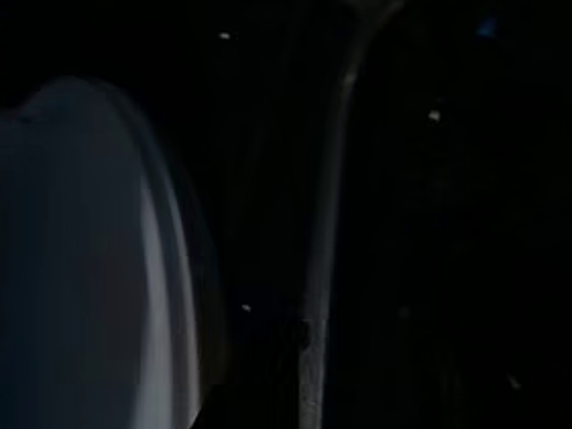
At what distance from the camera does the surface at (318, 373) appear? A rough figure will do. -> 11 centimeters
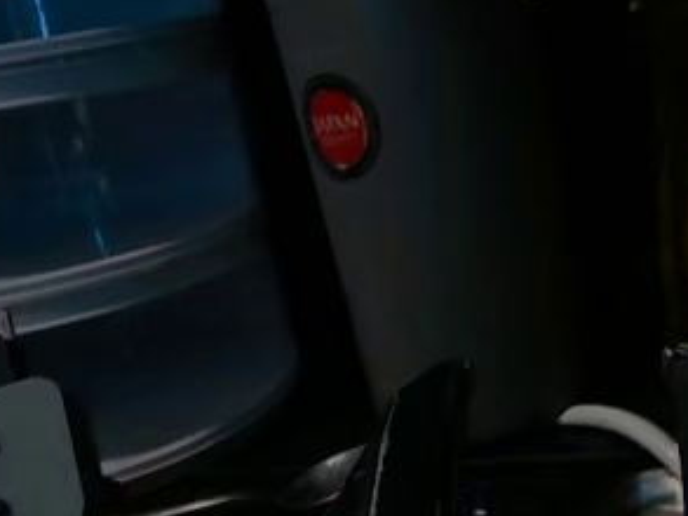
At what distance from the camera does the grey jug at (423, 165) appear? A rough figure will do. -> 40 centimeters
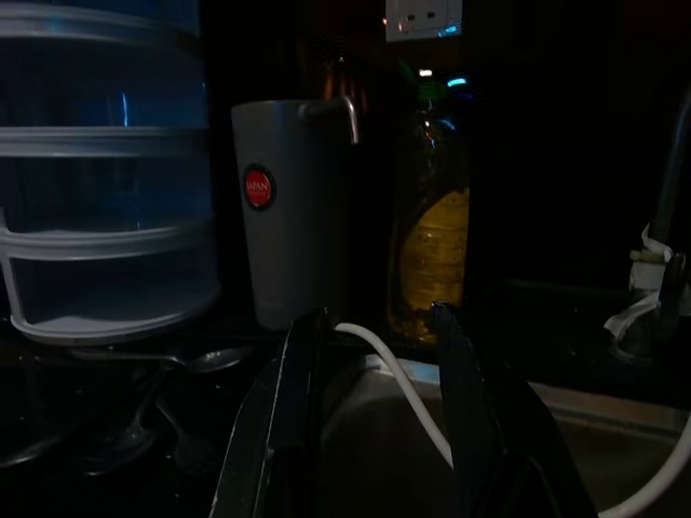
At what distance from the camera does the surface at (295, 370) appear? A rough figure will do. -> 8 centimeters
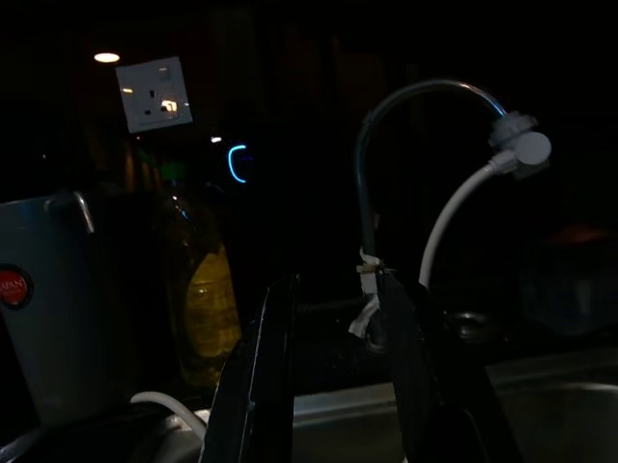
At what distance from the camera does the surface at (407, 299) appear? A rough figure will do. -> 9 centimeters
